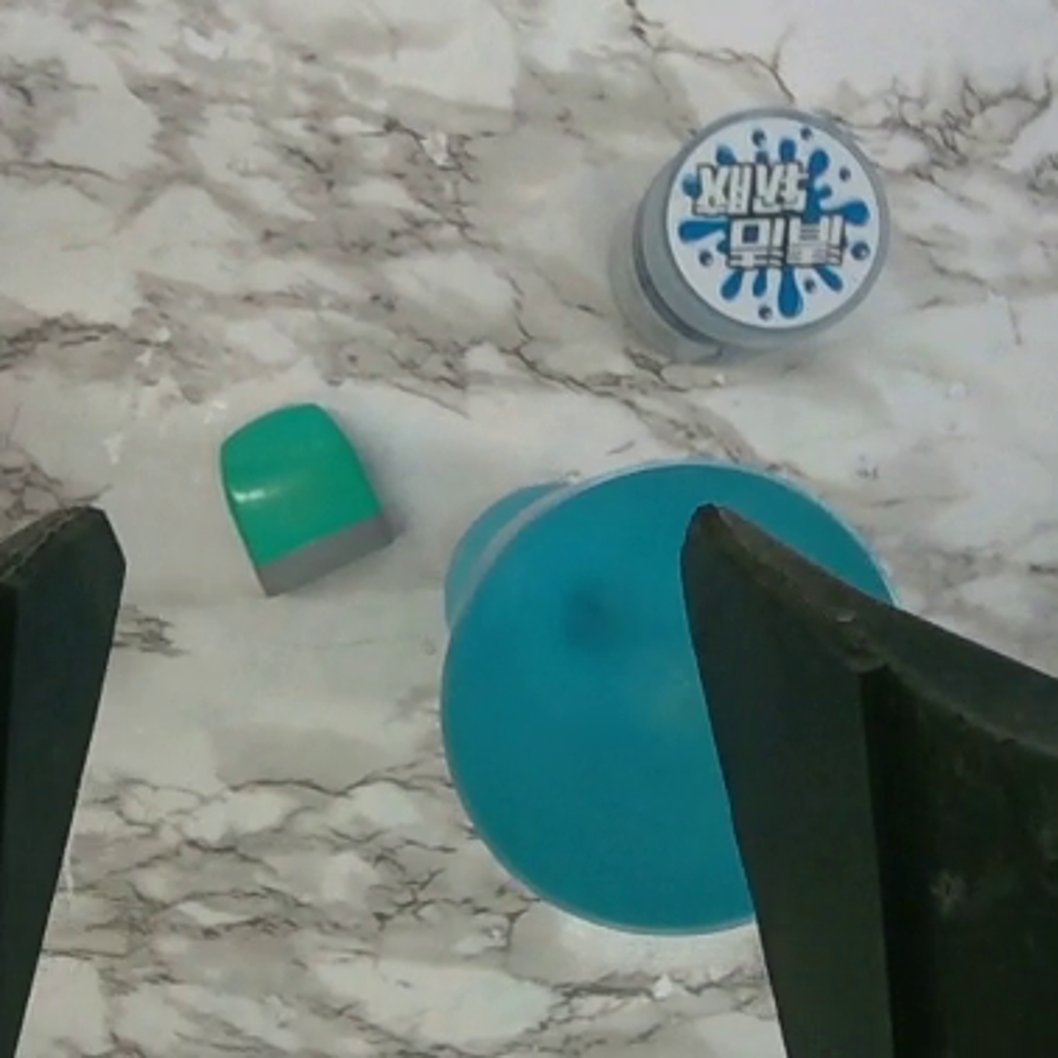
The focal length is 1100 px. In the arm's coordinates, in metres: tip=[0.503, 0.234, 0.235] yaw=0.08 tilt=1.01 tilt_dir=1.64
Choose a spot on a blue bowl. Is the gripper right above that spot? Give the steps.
Blue bowl: at (575, 715)
Spot straight below the gripper: (417, 543)
Error right in the image ~ 0.030 m
Error up in the image ~ -0.031 m
Image right, in the arm's axes = (cos(yaw), sin(yaw)) = (cos(0.08), sin(0.08)) = (0.997, 0.080)
Image up, in the arm's axes = (-sin(yaw), cos(yaw)) = (-0.080, 0.997)
Move = error right * image right + error up * image up = 0.030 * (0.997, 0.080) + (-0.031) * (-0.080, 0.997) = (0.032, -0.029) m
Target = tip + move = (0.503, 0.234) + (0.032, -0.029) = (0.535, 0.205) m
Distance to move = sqrt(0.032**2 + (-0.029)**2) = 0.043 m
Lined up (within 0.02 m)? 0.043 >= 0.02, so no
